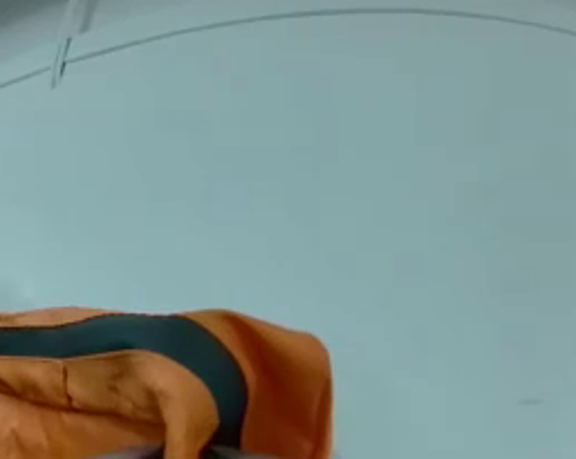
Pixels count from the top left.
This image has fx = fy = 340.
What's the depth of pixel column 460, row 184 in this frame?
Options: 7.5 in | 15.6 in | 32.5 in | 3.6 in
32.5 in
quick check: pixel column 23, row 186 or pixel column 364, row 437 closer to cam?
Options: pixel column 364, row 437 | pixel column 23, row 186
pixel column 364, row 437
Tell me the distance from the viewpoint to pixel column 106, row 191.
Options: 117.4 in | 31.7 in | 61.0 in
31.7 in
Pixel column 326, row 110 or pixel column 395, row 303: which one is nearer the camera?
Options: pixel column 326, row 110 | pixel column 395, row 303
pixel column 395, row 303
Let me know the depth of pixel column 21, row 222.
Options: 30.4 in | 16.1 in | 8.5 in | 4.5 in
30.4 in
